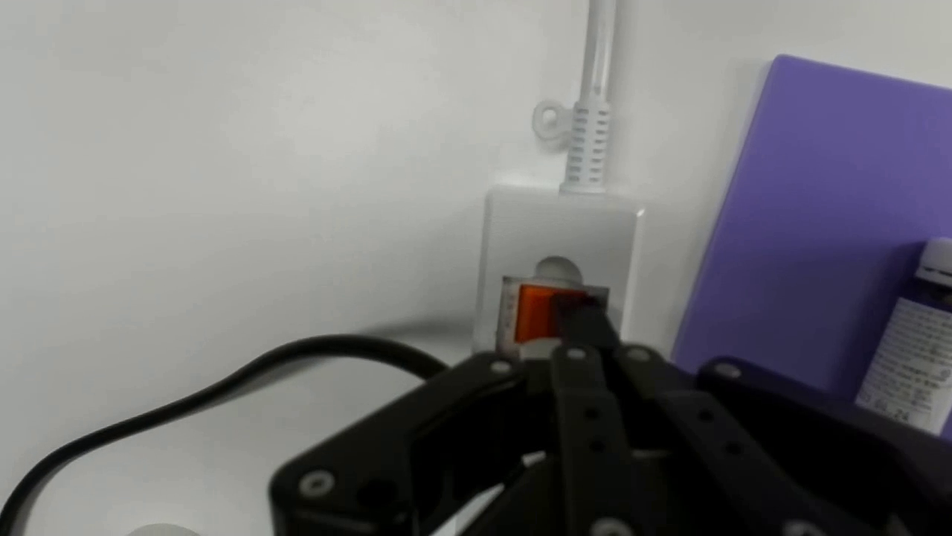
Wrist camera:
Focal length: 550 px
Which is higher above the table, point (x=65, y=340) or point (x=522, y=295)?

point (x=522, y=295)

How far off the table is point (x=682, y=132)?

0.000 meters

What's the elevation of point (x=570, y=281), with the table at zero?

0.039 meters

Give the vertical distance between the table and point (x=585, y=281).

0.039 meters

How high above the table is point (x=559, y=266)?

0.039 meters

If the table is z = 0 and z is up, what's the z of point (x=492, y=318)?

0.037 meters

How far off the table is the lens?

0.208 meters

